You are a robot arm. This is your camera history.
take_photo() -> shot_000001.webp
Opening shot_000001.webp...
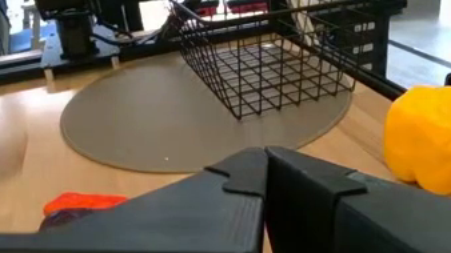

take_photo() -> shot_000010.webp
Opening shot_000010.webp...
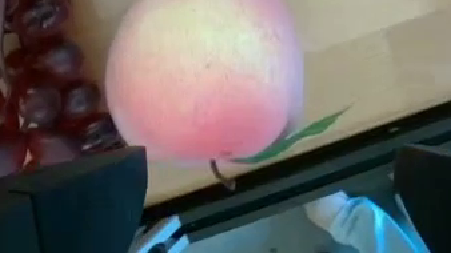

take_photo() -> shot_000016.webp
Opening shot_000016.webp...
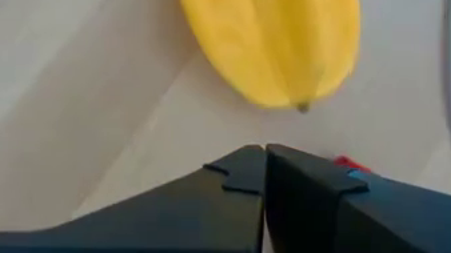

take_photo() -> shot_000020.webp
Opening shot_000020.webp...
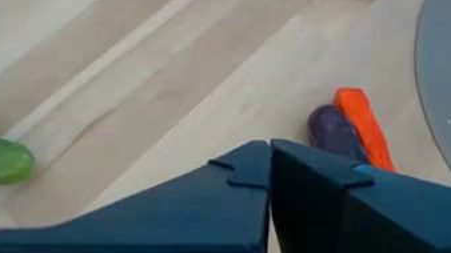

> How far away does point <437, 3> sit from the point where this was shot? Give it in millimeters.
464 millimeters
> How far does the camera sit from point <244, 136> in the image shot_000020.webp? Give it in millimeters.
396 millimeters
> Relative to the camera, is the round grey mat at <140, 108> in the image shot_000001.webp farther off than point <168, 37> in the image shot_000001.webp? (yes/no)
no
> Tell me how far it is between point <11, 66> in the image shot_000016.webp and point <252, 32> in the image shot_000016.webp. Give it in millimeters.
104 millimeters
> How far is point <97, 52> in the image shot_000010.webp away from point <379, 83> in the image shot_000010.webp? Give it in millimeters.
140 millimeters
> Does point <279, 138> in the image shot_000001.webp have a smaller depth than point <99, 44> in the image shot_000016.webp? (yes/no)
no
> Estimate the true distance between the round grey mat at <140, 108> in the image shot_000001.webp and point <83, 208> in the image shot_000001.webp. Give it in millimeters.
226 millimeters
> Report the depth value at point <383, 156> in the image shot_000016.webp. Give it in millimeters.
238 millimeters
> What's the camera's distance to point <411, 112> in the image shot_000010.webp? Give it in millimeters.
227 millimeters
